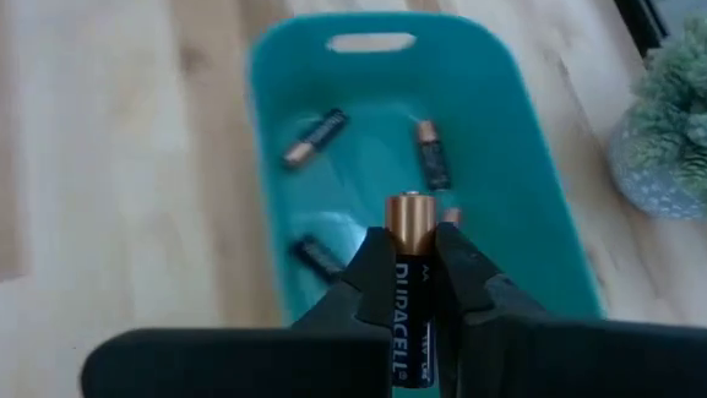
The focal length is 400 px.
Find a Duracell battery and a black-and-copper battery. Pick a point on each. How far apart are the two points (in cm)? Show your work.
Duracell battery: pixel (316, 136), depth ≈ 24.5 cm
Black-and-copper battery: pixel (412, 206), depth ≈ 9.9 cm
Difference in the image plane ≈ 5.0 cm
Depth difference = 24.5 - 9.9 = 14.6 cm
Straight-line distance = √(difference in the image plane² + depth difference²) = √(5.0² + 14.6²) = 15.4 cm
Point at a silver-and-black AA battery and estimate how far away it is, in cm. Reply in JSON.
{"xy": [314, 252], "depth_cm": 22.3}
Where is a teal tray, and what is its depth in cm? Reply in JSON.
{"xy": [446, 80], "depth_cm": 24.8}
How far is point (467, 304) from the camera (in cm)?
6.5
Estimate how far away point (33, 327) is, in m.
0.19
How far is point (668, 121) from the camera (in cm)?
24.4
